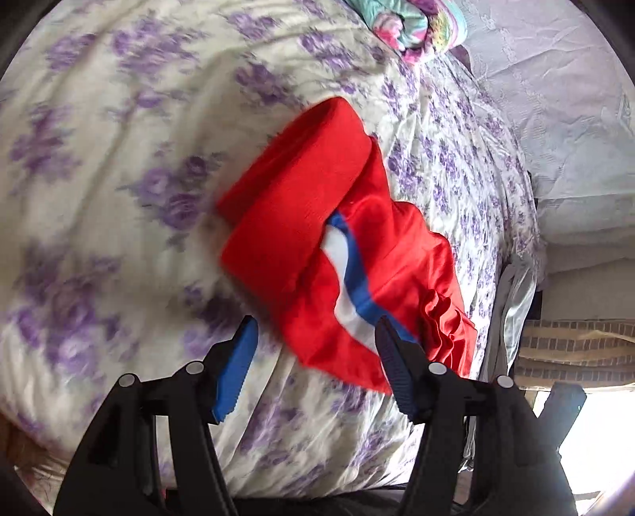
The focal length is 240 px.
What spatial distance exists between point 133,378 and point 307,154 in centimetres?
11.9

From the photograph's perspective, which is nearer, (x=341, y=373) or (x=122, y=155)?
(x=122, y=155)

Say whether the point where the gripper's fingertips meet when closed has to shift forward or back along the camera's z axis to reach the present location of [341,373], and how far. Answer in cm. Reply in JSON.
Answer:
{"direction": "forward", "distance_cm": 3.9}

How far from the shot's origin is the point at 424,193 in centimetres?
27.5

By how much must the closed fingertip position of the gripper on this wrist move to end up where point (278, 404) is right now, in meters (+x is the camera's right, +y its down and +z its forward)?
(-0.024, 0.064, 0.013)

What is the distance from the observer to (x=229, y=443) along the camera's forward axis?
0.12 m

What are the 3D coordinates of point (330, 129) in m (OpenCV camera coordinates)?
(0.008, -0.067, 0.111)

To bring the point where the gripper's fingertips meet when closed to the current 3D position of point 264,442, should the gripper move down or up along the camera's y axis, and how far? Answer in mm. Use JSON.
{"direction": "down", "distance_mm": 95}

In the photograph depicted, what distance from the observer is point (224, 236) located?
0.396ft

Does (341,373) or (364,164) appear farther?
(341,373)

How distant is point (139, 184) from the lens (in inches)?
3.62

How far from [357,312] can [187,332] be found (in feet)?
0.45

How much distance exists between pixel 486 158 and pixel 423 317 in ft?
1.79

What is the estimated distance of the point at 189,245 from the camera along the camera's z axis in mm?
109

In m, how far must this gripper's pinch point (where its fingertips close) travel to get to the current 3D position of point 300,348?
0.02

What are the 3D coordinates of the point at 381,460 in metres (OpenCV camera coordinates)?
(0.081, 0.242, 0.211)

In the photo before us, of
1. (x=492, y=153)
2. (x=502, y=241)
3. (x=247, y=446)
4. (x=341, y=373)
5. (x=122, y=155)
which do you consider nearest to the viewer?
(x=122, y=155)

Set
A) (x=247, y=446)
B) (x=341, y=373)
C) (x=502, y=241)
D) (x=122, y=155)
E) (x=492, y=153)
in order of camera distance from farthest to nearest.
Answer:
(x=502, y=241), (x=492, y=153), (x=341, y=373), (x=247, y=446), (x=122, y=155)

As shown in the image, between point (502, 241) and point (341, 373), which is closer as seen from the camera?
point (341, 373)

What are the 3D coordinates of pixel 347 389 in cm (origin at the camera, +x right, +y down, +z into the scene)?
(2.9, 11.3, 19.0)

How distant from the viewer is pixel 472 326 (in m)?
0.33

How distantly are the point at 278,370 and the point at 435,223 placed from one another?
0.26 m

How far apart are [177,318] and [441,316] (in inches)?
10.45

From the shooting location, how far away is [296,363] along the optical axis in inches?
6.16

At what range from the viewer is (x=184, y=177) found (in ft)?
0.35

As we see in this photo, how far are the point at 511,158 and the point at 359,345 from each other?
719 mm

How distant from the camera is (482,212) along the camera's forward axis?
0.46 m
